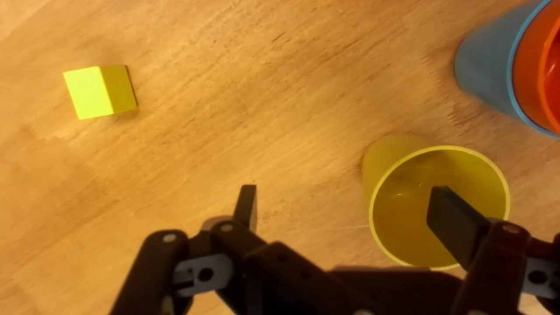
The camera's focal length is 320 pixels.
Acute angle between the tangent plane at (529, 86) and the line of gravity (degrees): 2
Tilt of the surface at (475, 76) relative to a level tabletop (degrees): 81
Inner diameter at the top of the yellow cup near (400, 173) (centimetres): 7.1
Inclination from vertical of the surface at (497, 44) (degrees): 7
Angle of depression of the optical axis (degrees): 73
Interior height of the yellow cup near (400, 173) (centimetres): 8.3
